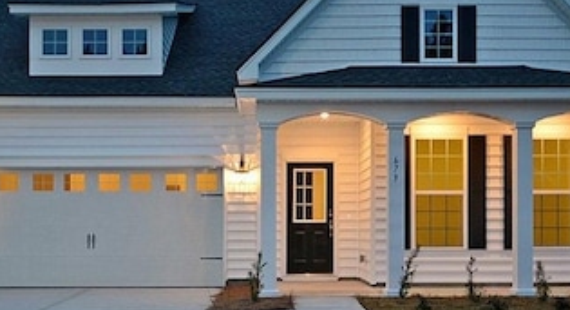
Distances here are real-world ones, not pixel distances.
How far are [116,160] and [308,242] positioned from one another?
363 cm

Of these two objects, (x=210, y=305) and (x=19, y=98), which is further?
(x=19, y=98)

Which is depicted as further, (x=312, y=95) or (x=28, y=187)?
(x=28, y=187)

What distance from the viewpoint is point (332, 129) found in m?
16.0

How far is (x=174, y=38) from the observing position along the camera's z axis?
17.5m

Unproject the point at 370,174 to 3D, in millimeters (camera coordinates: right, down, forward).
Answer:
(1373, 321, 14703)

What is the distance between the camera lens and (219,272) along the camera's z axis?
1592 centimetres

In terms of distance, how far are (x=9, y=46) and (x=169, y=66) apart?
131 inches

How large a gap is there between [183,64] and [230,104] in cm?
154

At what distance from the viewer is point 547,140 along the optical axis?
1457 cm

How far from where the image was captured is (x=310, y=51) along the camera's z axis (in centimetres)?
1461

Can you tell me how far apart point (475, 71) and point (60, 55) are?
748 centimetres

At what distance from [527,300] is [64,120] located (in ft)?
27.4

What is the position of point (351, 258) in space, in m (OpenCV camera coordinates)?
(1.16, 1.79, 15.80)

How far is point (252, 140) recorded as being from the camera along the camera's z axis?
51.8ft

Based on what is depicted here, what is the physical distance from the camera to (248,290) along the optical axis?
14.4m

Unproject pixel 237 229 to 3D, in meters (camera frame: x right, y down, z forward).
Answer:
(-0.82, 1.29, 15.87)

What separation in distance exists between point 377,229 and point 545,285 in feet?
9.99

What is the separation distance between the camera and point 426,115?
1317 centimetres

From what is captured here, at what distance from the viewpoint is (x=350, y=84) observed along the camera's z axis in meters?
13.1
